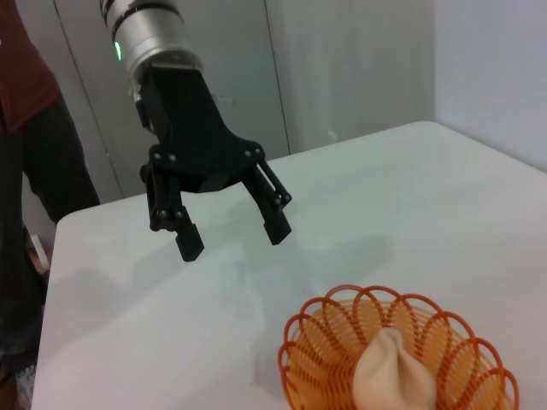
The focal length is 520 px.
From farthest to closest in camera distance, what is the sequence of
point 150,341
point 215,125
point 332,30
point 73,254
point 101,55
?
point 101,55, point 332,30, point 73,254, point 150,341, point 215,125

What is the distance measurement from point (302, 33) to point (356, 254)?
3.541ft

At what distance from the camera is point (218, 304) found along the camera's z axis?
19.78 inches

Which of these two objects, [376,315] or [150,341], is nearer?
[376,315]

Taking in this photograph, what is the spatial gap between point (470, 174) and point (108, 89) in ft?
4.328

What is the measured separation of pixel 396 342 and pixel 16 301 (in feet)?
3.803

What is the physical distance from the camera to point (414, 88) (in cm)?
101.2

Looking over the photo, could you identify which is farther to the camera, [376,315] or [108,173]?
[108,173]

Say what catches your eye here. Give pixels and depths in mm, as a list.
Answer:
- basket (333, 362): 391 mm

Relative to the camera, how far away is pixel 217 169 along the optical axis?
336 millimetres

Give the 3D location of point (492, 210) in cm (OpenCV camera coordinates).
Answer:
(23.4, 0.4, 57.1)

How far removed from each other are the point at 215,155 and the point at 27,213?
5.192 ft

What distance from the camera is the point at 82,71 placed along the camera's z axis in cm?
162.2

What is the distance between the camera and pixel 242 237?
0.606 metres

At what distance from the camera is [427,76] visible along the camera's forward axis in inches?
37.85

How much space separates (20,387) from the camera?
1.323 metres

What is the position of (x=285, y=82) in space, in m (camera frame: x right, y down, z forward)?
(0.022, -0.410, 1.706)

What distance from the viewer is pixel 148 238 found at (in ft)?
2.086
